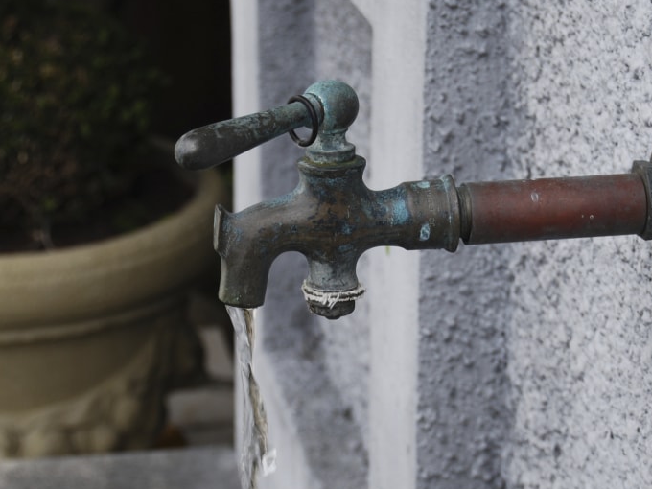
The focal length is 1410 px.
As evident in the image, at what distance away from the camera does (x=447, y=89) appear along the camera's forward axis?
145cm

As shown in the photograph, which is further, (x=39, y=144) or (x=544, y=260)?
(x=39, y=144)

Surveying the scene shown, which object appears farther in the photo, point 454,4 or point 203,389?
point 203,389

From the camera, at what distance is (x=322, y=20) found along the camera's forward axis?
7.70ft

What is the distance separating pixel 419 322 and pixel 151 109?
2137 mm

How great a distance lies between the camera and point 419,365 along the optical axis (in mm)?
1531

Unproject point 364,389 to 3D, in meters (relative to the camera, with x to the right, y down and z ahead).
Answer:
(0.06, 0.23, 2.20)

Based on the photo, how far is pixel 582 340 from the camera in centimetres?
131

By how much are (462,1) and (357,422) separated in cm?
98

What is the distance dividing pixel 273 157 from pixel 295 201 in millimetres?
1402

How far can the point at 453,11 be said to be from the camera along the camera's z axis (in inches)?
55.9

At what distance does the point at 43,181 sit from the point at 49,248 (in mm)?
161

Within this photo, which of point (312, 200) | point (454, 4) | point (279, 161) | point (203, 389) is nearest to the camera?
point (312, 200)

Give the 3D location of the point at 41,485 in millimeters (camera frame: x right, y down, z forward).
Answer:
(-555, 471, 2746)

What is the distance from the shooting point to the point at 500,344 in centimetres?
156

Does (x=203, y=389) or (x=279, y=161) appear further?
(x=203, y=389)

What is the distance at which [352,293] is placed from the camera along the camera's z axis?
42.7 inches

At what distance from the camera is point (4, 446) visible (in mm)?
3265

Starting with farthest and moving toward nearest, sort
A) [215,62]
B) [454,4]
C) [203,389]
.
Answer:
[215,62], [203,389], [454,4]

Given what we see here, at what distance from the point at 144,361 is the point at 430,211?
238 centimetres

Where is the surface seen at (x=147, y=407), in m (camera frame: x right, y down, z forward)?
(-0.43, 0.39, 3.41)

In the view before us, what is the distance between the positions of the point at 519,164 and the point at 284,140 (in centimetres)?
96

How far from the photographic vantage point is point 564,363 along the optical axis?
4.49 ft
